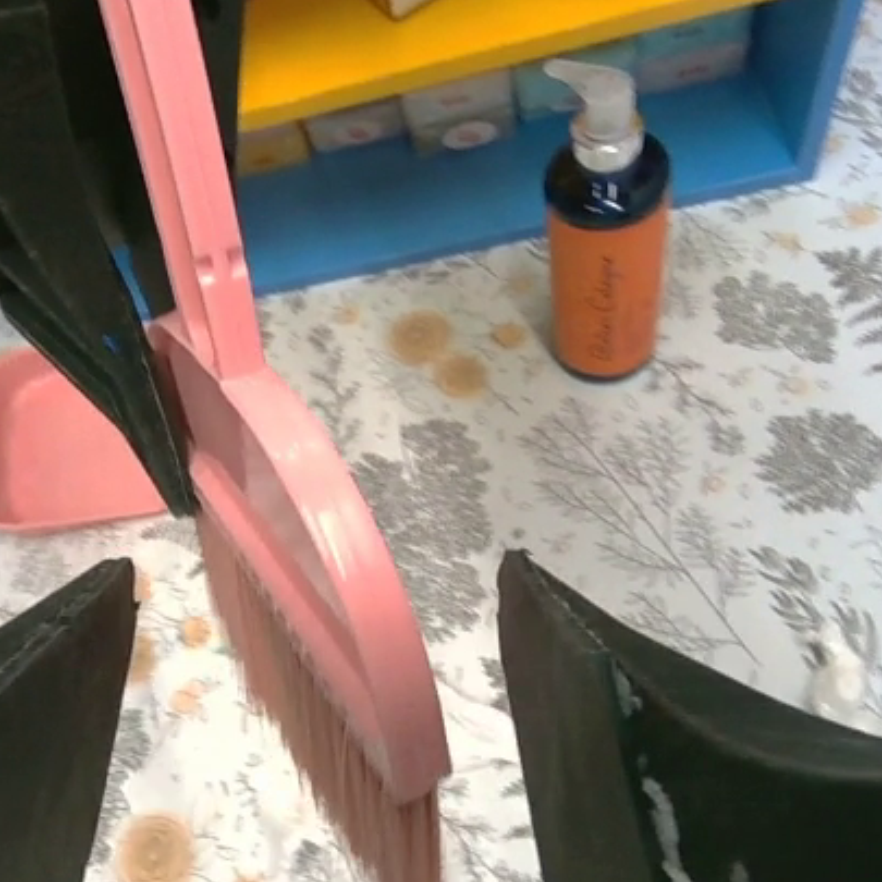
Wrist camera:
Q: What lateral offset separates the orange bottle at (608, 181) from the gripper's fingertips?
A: Right: 122 millimeters
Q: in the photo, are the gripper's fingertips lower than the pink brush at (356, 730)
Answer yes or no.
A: No
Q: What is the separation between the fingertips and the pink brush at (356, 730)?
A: 26 millimeters
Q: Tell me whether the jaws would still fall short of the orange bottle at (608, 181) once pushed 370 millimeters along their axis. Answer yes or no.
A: No
